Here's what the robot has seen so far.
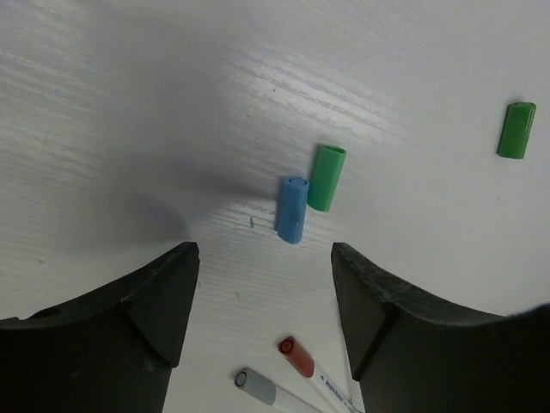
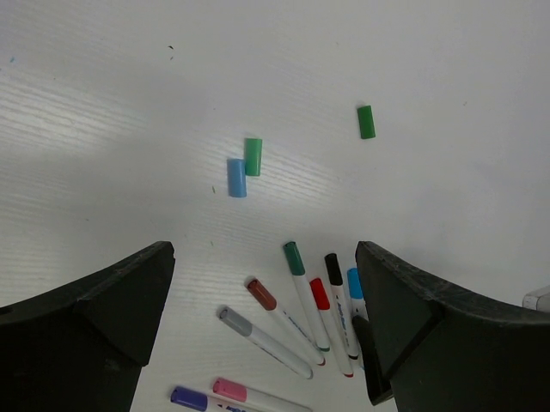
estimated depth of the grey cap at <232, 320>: 28.4 cm
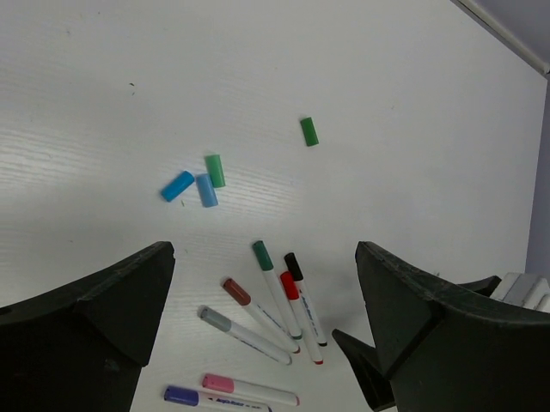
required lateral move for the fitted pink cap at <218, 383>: left
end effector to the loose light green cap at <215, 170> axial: 14.2 cm
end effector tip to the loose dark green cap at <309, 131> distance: 24.0 cm
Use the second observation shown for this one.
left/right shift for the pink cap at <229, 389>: left 3.6 cm
